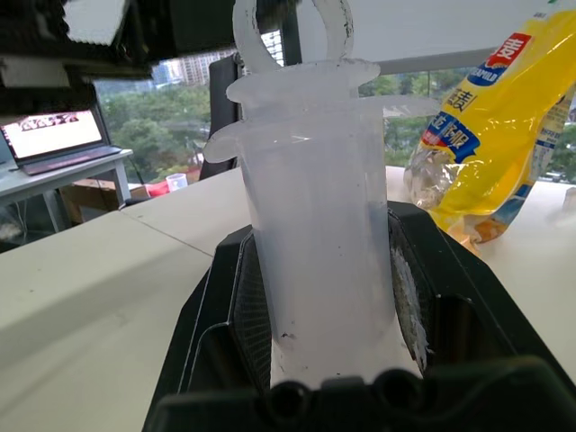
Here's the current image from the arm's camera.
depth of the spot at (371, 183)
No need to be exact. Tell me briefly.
The spot at (371, 183) sits about 8 centimetres away.
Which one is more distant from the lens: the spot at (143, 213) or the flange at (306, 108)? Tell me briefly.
Farther: the spot at (143, 213)
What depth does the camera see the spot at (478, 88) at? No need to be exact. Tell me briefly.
It's about 33 centimetres away.
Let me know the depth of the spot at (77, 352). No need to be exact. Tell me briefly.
Its depth is about 25 centimetres.
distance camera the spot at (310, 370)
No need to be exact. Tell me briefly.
The depth is 9 centimetres.
